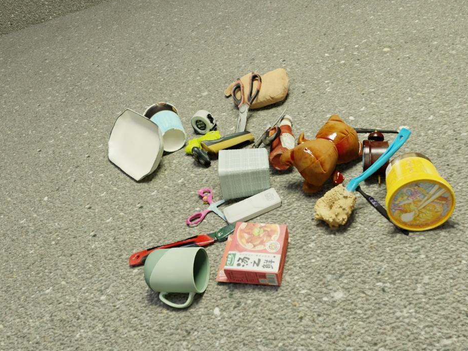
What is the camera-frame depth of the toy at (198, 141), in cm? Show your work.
Edge pixels: (185, 150), (219, 131)
Actual size across the view ≈ 10.7 cm
Size in the image = √((219 - 185)² + (150 - 131)²) = 39 px
Focal length ≈ 460 px
Distance = focal length · actual size / size in the image = 460 · 10.7 / 39 = 126.2 cm
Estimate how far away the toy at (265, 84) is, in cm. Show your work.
Edge pixels: (224, 93), (288, 83)
Actual size across the view ≈ 19.1 cm
Size in the image = √((288 - 224)² + (93 - 83)²) = 65 px
Distance = focal length · actual size / size in the image = 460 · 19.1 / 65 = 135.2 cm
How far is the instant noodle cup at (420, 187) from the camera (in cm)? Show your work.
Edge pixels: (420, 153), (420, 230)
Actual size across the view ≈ 14.5 cm
Size in the image = 230 - 153 = 77 px
Distance = focal length · actual size / size in the image = 460 · 14.5 / 77 = 86.6 cm
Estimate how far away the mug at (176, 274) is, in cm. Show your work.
Edge pixels: (144, 276), (209, 276)
Actual size across the view ≈ 12.4 cm
Size in the image = 209 - 144 = 65 px
Distance = focal length · actual size / size in the image = 460 · 12.4 / 65 = 87.8 cm
